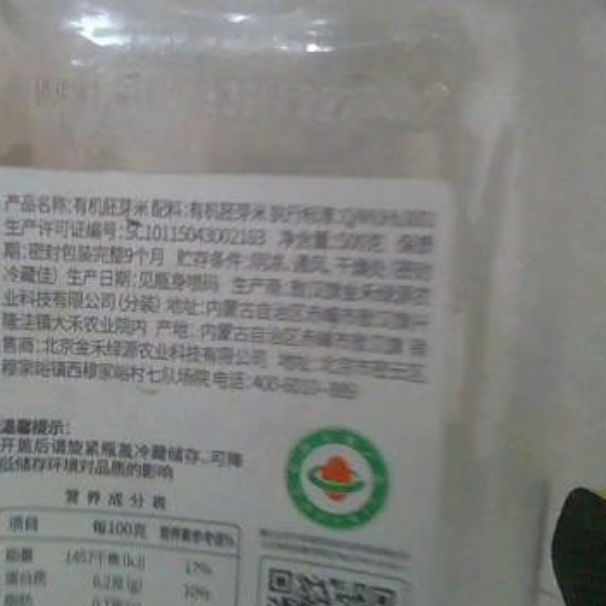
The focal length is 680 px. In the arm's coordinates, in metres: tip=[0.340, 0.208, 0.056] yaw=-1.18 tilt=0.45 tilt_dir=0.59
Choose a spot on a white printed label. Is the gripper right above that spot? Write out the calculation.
White printed label: pixel (200, 376)
Where the gripper would land: (241, 445)
Gap right in the image ≈ -0.001 m
Gap up in the image ≈ 0.023 m
Image right, in the arm's axes = (cos(yaw), sin(yaw)) = (cos(-1.18), sin(-1.18)) = (0.381, -0.925)
Image up, in the arm's axes = (-sin(yaw), cos(yaw)) = (0.925, 0.381)
Move = gap right × image right + gap up × image up = -0.001 × (0.381, -0.925) + 0.023 × (0.925, 0.381) = (0.021, 0.010) m
New position = tip + move = (0.340, 0.208) + (0.021, 0.010) = (0.361, 0.218) m
Length of the move = √(0.021² + 0.010²) = 0.023 m
Lined up (within 0.02 m)? 0.023 ≥ 0.02, so no
